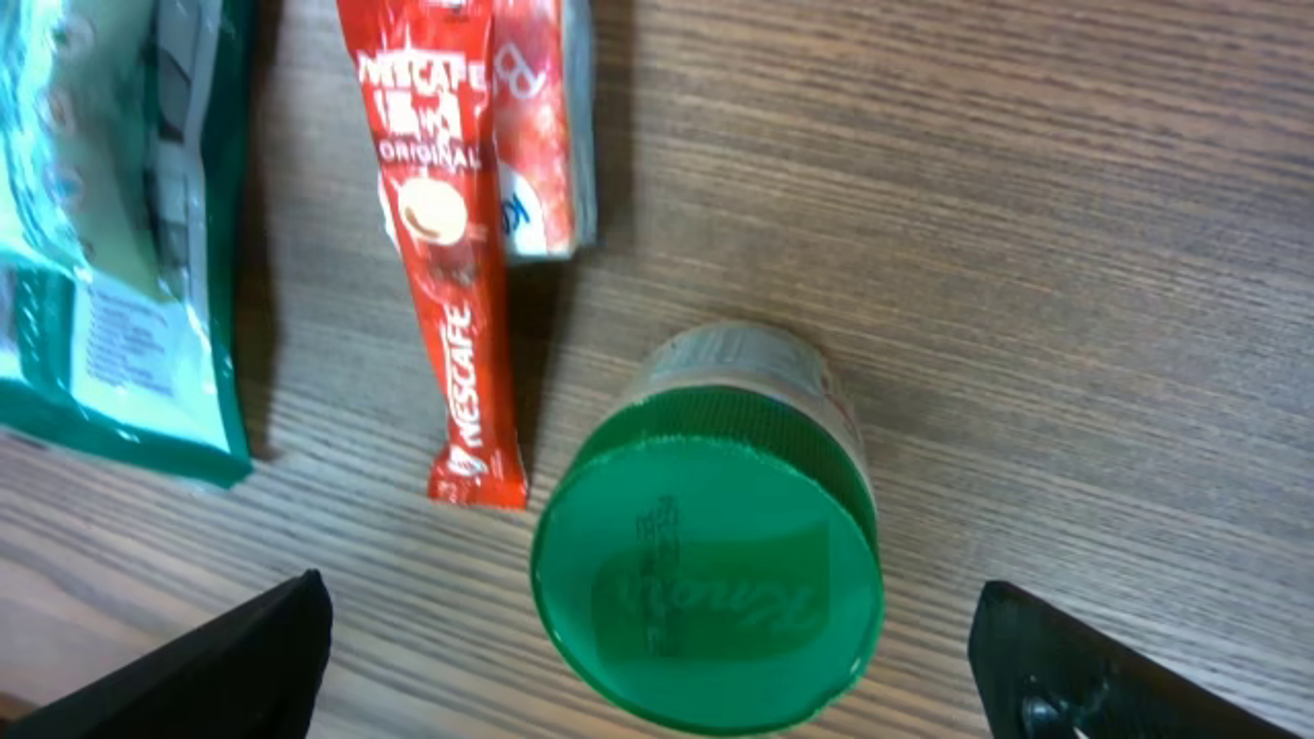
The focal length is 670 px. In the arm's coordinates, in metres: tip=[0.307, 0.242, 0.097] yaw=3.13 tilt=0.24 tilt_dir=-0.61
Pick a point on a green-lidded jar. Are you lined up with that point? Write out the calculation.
Green-lidded jar: pixel (709, 594)
Spot straight below the gripper: (677, 525)
Offset right in the image ≈ 0.006 m
Offset up in the image ≈ -0.014 m
Image right, in the arm's axes = (cos(yaw), sin(yaw)) = (cos(3.13), sin(3.13)) = (-1.000, 0.012)
Image up, in the arm's axes = (-sin(yaw), cos(yaw)) = (-0.012, -1.000)
Move = offset right × image right + offset up × image up = 0.006 × (-1.000, 0.012) + (-0.014) × (-0.012, -1.000) = (-0.006, 0.014) m
New position = tip + move = (0.307, 0.242) + (-0.006, 0.014) = (0.301, 0.256) m
Distance to move = √((-0.006)² + 0.014²) = 0.015 m
Lined up (within 0.02 m)? 0.015 < 0.02, so yes
